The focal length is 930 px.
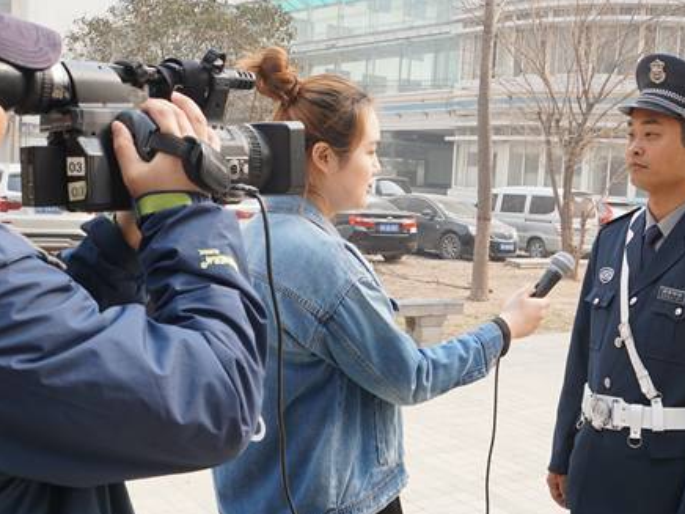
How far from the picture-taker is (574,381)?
2877 mm

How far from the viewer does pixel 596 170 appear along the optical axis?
30588mm

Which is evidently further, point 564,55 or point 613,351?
point 564,55

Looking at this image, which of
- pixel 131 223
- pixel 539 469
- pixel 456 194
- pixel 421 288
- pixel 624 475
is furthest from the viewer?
pixel 456 194

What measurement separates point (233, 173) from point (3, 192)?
11.4m

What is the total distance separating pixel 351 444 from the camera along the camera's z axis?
6.91 ft

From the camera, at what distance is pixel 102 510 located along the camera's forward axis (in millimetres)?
1325

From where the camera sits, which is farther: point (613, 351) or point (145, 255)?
point (613, 351)

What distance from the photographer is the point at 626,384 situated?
8.30 ft

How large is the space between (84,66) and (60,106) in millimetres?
82

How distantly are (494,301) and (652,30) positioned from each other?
5.61m

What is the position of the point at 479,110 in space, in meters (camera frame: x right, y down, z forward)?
(1.82, -1.93, 12.20)

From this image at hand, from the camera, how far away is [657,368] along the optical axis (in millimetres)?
2475

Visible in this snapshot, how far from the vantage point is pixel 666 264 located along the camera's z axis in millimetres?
2551

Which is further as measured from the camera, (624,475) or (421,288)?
(421,288)

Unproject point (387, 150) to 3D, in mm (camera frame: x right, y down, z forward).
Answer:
(2103, -4998, 43303)

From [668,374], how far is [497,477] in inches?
118

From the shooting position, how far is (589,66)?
15270mm

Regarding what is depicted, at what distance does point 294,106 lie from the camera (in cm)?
225

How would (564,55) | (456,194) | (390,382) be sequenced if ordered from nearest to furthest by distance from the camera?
(390,382) → (564,55) → (456,194)

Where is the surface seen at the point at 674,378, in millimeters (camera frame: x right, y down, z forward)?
(888, 323, 2446)

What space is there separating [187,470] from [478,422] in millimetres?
5304

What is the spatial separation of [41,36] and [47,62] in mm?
51
